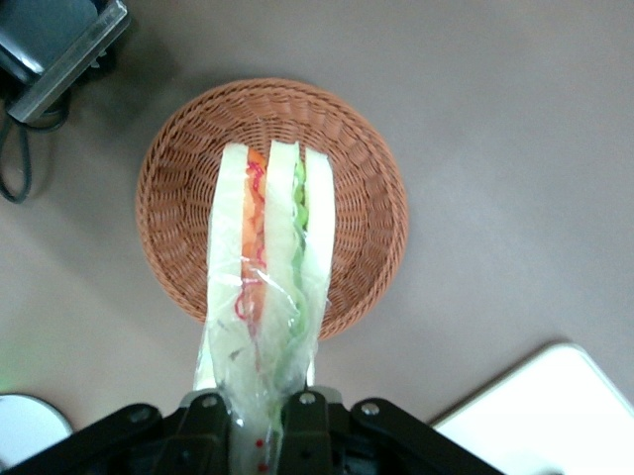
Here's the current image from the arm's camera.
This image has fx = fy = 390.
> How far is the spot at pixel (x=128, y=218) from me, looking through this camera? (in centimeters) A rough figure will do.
48
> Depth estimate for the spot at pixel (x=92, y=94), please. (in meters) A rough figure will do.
0.44
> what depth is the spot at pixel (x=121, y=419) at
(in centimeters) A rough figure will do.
10
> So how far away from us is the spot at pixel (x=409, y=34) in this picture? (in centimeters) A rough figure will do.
40
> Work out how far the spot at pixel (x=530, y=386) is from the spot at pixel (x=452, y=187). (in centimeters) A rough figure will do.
29
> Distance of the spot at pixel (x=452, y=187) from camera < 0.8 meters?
Yes.
